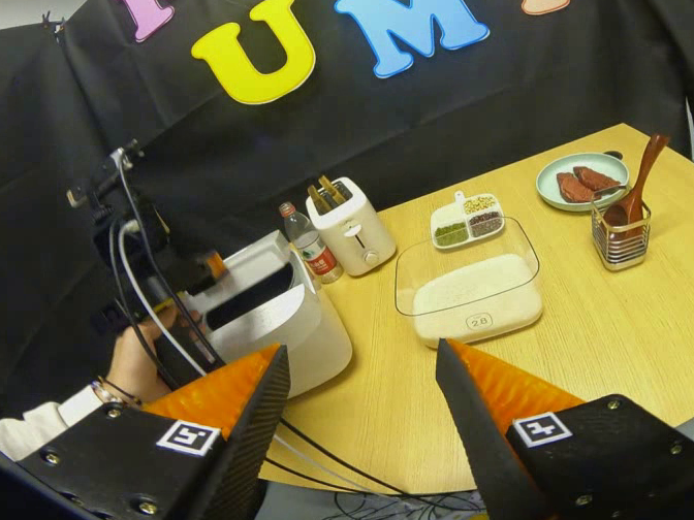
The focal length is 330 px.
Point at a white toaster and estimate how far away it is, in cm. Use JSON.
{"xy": [351, 230], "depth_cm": 65.1}
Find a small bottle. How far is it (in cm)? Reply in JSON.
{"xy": [301, 235], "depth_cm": 68.2}
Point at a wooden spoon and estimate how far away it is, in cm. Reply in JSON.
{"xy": [623, 212], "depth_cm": 35.9}
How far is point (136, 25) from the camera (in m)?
0.707
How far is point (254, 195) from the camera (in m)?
0.960
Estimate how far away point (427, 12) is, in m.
0.710
